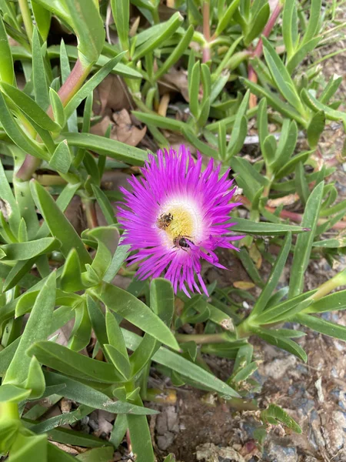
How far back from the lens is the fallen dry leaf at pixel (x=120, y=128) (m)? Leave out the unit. 0.422
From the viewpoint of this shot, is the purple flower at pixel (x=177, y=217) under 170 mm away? No
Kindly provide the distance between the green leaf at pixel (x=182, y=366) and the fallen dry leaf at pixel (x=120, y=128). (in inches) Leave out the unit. 7.0
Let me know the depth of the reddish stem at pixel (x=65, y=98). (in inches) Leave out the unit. 12.5
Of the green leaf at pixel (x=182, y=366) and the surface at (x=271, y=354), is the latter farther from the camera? Yes
